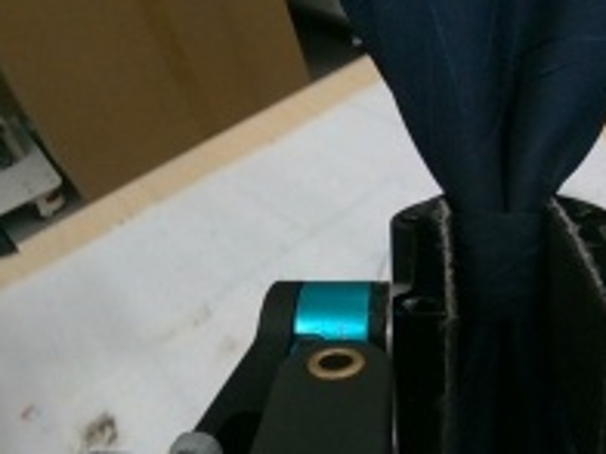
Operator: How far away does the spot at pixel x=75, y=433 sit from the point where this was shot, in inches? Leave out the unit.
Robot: 14.1
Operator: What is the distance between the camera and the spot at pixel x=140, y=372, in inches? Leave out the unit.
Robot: 14.9
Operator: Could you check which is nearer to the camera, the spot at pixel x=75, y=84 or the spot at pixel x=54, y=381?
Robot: spot at pixel x=54, y=381
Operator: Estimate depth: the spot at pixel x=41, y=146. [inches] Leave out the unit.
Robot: 84.7
